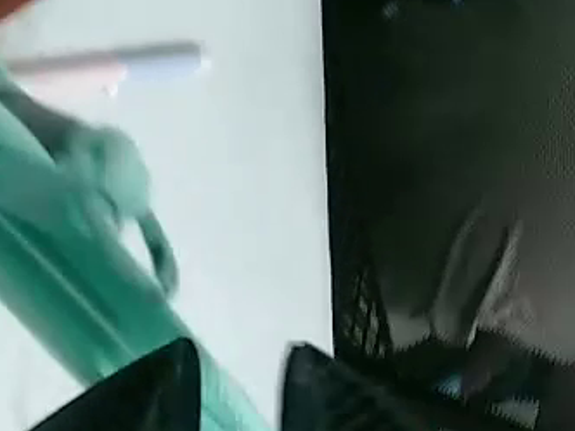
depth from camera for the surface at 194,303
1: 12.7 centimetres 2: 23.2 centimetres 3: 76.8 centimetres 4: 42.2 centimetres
4
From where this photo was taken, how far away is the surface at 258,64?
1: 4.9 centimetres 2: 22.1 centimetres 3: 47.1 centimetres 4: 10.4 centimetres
3
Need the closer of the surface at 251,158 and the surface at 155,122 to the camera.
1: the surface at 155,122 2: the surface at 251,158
1
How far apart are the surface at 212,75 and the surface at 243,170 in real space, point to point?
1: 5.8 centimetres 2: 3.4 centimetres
1
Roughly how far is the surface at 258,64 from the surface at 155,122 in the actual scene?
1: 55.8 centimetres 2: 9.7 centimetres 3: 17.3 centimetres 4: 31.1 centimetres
2
